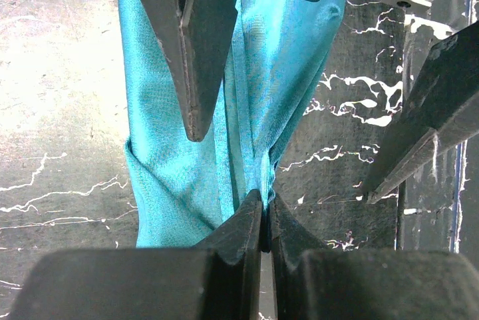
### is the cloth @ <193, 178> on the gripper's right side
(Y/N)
N.

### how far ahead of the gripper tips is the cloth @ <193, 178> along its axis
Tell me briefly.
Roughly 3.0 cm.

